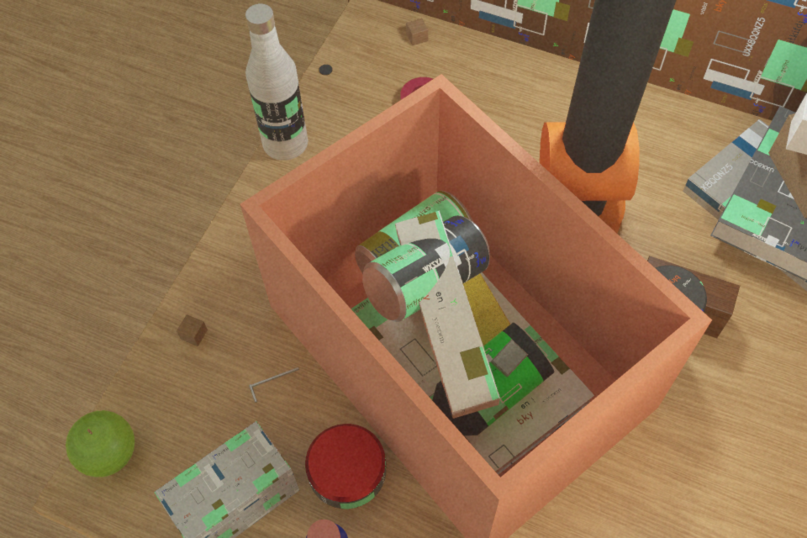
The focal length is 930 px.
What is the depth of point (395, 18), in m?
1.335
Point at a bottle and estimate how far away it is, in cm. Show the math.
Position in the image: (274, 88)
Edges: (248, 86), (297, 77)
Size in pixels = sqrt((297 - 248)^2 + (86 - 77)^2) = 50 px
Real size ≈ 5.8 cm
Distance = focal length * real size / size in pixels = 930 * 5.8 / 50 = 107.9 cm
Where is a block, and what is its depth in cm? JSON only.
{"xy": [192, 330], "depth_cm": 107.0}
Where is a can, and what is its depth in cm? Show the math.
Position in the image: (345, 466)
Edges: (345, 424), (345, 508)
Size in pixels = 508 - 424 = 84 px
Real size ≈ 8.8 cm
Distance = focal length * real size / size in pixels = 930 * 8.8 / 84 = 97.4 cm
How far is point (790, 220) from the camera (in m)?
1.085
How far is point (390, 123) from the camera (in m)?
0.972
